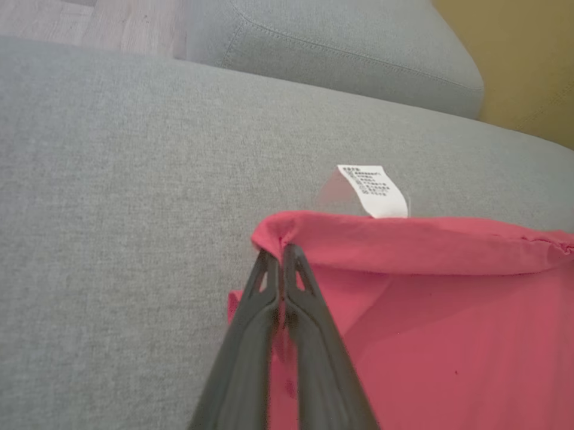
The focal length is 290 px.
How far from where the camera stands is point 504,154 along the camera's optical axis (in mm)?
347

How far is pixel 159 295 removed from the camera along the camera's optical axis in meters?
0.136

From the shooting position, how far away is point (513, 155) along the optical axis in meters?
0.354

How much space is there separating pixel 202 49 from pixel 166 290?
44.3 cm

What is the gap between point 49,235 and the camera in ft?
0.443

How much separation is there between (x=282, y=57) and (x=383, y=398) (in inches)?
17.26

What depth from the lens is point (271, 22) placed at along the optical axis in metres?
0.422

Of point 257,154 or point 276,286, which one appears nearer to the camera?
point 276,286

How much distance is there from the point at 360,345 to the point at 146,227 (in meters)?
0.130

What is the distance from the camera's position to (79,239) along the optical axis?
138mm

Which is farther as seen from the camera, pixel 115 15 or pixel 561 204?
pixel 115 15

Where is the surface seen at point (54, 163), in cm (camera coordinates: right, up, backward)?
(-12.9, 2.9, -15.6)

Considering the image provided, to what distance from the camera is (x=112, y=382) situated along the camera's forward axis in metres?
0.113

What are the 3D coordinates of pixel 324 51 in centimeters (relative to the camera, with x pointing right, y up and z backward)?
(5.7, 24.7, -44.8)

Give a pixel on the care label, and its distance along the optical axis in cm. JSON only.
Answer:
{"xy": [376, 192], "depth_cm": 13.6}

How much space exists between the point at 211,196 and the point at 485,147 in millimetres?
325

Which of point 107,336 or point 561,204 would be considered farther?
point 561,204

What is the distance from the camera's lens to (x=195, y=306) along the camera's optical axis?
0.139m
